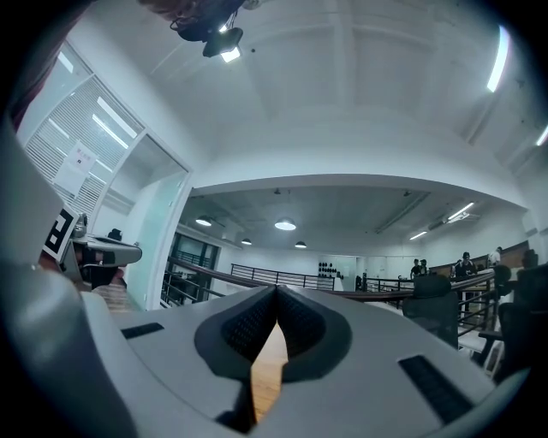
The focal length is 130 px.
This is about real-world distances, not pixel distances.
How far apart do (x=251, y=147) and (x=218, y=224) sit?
13.977ft

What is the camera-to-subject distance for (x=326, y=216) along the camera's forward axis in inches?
203.86

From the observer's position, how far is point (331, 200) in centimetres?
423.6

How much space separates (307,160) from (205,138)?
6.805 feet

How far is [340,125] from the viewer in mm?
1660

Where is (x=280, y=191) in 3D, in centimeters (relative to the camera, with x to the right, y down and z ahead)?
(6.7, -83.1, 342.9)

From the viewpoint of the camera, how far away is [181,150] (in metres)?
1.670

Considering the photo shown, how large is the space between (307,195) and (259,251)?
5.349 meters

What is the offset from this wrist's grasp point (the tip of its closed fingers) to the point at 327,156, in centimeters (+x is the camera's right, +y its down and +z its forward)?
(63.4, -88.7, 136.7)

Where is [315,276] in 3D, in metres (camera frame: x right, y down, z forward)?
(2.118, 3.103, 6.820)

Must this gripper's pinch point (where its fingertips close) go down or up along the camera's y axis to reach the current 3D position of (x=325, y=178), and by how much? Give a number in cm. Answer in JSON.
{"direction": "up", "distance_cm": 56.4}

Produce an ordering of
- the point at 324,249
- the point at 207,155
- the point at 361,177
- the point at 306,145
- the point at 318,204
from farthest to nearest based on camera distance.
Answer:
the point at 324,249 > the point at 318,204 > the point at 207,155 > the point at 306,145 > the point at 361,177

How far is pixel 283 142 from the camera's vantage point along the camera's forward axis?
5.928 ft

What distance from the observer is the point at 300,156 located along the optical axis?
1.594 meters

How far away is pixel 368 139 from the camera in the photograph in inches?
55.37

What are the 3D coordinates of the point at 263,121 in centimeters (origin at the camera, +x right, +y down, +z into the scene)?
(-28.9, -197.6, 216.6)

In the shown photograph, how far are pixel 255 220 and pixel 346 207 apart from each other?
4.229 m

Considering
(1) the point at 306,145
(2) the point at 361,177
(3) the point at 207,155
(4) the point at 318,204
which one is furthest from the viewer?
(4) the point at 318,204

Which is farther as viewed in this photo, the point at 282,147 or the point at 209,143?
the point at 209,143

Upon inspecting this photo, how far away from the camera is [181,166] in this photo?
1728 millimetres

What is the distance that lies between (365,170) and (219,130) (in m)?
2.911

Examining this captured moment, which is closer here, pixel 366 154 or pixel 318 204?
pixel 366 154

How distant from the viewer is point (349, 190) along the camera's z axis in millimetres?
3613

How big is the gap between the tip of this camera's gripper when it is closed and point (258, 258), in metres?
8.307

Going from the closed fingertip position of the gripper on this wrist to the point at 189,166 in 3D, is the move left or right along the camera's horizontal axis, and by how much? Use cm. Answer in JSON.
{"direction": "left", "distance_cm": 148.6}

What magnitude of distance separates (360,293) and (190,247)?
7.493 m

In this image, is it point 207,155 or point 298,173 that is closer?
point 298,173
